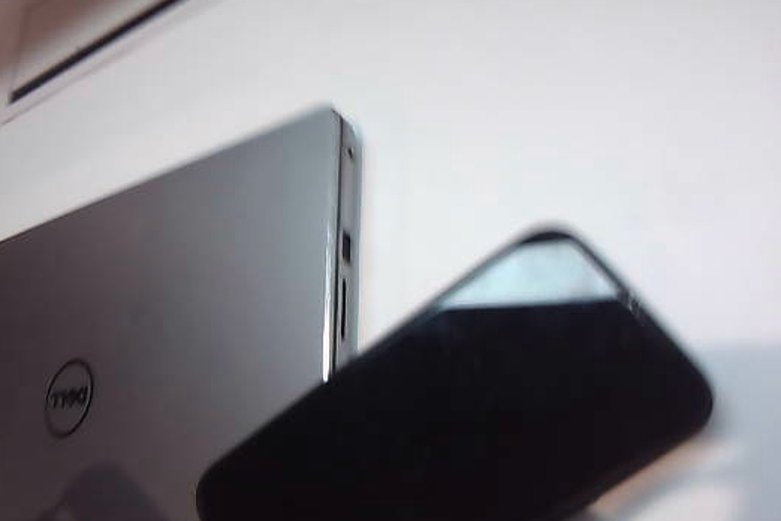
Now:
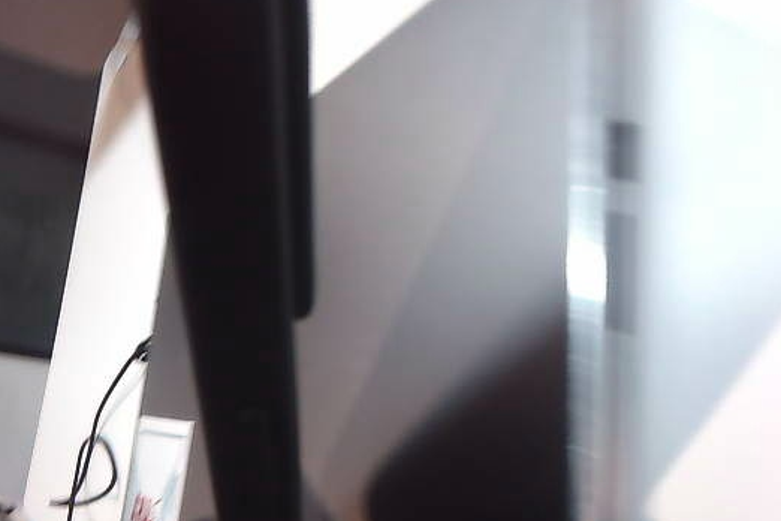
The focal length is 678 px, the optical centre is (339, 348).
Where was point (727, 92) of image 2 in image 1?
[384, 212]
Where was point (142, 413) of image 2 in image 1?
out of view
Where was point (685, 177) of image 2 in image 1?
[366, 254]
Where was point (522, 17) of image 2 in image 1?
[278, 158]
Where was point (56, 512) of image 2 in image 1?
out of view
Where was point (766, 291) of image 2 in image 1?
[404, 311]
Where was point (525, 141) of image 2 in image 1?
[283, 228]
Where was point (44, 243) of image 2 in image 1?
out of view
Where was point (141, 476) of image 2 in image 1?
out of view
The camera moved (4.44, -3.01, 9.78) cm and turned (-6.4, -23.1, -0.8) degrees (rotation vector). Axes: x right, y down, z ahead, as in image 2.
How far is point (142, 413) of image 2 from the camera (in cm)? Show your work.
Same point in image 1: out of view, so can't triangulate
Depth ≈ 40.5 cm
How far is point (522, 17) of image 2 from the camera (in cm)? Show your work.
Same point in image 1: (278, 158)
Lens distortion: small
With the camera's turn undone = (278, 158) rotated by (6.4, 23.1, 0.8) degrees = (566, 62)
Parallax in y = 62 - 17 = 45 px
Pixels from centre = 62 - 348 = -286 px
Depth = (focal length · move down - pixels from centre · move ahead) / parallax = (678 · (-3.01) - (-286) · 9.78) / 45 = (-2040.78 - (-2797.08)) / 45 = 756.3 / 45 = 16.8 cm
